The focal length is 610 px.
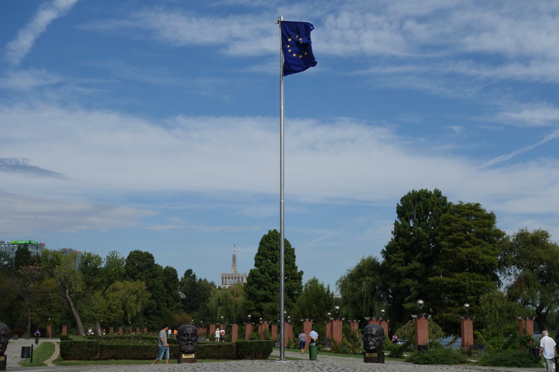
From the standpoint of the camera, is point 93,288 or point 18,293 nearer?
point 93,288

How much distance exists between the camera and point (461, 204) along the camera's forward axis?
166ft

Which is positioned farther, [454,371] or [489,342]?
[489,342]

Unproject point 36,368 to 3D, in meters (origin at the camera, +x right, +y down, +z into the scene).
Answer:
(-10.05, 7.53, 25.18)

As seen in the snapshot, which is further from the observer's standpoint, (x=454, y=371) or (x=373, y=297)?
(x=373, y=297)

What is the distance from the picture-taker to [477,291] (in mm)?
47002

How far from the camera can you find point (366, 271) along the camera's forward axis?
2164 inches

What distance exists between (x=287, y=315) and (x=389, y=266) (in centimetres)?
1131

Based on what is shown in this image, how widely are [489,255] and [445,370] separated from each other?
98.6ft

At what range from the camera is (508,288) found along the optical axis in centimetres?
4695

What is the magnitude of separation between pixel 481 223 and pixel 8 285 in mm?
59357

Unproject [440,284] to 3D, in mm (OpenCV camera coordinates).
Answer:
(12704, 7763, 48208)

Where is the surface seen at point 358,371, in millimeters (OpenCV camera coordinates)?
(2275, 5366, 17652)

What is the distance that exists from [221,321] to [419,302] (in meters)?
47.0

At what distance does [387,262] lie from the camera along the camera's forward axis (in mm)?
53909

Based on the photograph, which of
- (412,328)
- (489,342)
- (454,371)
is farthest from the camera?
(412,328)

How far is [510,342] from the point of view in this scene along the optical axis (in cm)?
2945

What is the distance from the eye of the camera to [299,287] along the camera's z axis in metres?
67.7

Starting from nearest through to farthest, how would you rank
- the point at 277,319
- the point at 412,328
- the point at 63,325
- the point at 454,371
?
the point at 454,371 → the point at 412,328 → the point at 277,319 → the point at 63,325

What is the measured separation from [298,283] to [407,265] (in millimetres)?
18206

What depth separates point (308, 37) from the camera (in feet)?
72.3

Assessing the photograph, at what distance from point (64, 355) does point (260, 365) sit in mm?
14272

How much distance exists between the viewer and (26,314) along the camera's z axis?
258 ft
